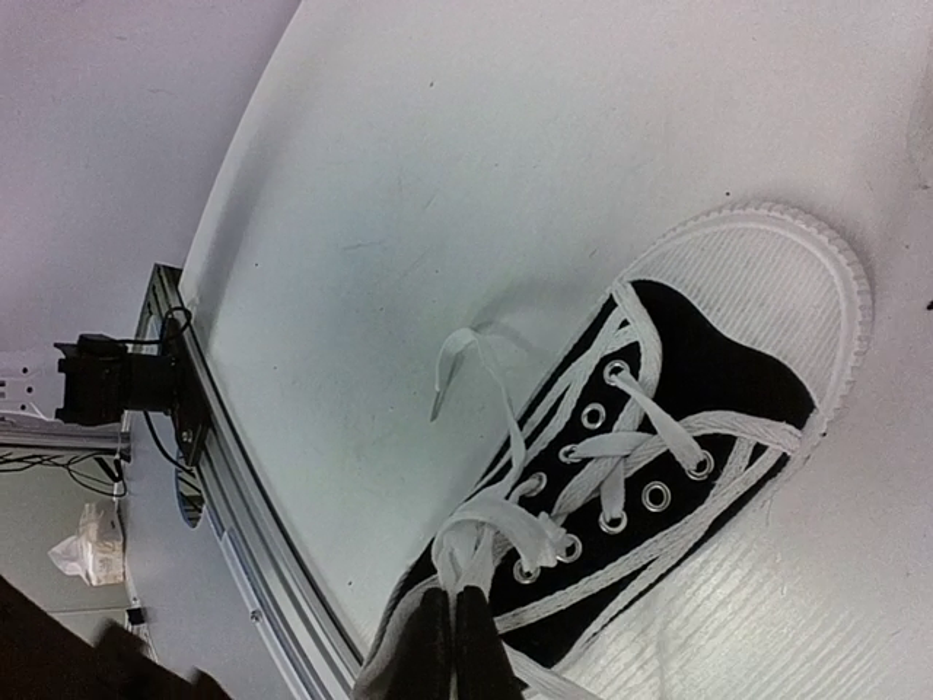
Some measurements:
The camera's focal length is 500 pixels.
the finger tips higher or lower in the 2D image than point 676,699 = higher
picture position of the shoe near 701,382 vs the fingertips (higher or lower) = higher
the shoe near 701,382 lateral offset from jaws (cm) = right by 7.0
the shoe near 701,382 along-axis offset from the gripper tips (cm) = 5.6
